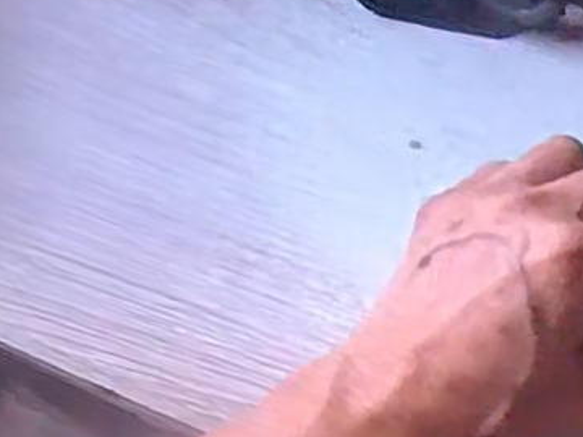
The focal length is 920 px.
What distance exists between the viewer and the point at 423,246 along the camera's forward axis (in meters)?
0.322

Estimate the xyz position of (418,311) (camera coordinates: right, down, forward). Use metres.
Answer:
(0.043, 0.032, 0.307)

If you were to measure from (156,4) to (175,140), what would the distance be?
66 millimetres

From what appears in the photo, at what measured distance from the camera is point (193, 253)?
0.398m

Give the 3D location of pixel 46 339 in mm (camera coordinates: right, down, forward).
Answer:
(-94, 48, 368)

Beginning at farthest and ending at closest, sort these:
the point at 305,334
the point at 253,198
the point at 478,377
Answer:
the point at 253,198
the point at 305,334
the point at 478,377

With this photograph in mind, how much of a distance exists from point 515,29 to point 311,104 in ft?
0.311

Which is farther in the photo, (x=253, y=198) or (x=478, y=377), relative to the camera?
(x=253, y=198)

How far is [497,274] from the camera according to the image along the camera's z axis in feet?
0.939

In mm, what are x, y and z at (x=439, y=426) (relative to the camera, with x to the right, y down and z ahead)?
(47, 67, 288)

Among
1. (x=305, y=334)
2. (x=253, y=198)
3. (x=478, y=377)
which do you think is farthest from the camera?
(x=253, y=198)

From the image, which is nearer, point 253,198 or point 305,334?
point 305,334

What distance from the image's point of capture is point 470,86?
0.393 meters

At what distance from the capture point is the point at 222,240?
40.0 centimetres

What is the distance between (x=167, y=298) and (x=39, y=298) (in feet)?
0.165

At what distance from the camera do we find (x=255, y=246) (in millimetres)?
397

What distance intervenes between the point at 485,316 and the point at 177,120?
7.67 inches

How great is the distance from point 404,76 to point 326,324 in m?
0.117

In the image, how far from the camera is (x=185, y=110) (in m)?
0.429

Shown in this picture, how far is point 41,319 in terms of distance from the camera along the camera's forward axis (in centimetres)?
37.6

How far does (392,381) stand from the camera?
0.964 feet

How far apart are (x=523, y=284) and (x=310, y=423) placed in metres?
0.081
